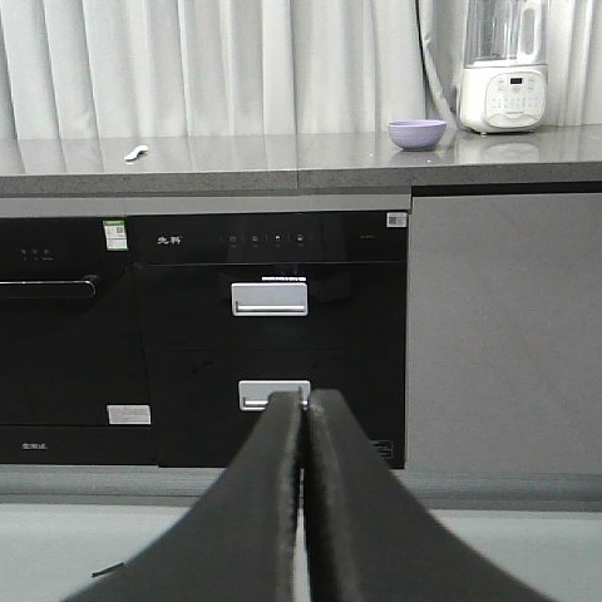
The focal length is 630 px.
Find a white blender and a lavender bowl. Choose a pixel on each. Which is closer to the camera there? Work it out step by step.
White blender: pixel (503, 82), depth ≈ 155.9 cm
Lavender bowl: pixel (417, 134), depth ≈ 137.0 cm
Depths: 137.0 < 155.9
Closer to the camera: lavender bowl
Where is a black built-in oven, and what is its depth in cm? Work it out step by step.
Position in the image: (261, 304)
Edges: (144, 339), (404, 339)
Apparent size = 404 − 144 = 260 px
Actual size ≈ 57.6 cm
Distance from the camera = focal length × actual size ÷ apparent size = 630 × 57.6 ÷ 260 = 139.6 cm
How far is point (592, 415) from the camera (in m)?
1.400
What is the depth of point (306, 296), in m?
1.349
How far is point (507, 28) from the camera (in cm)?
163.9
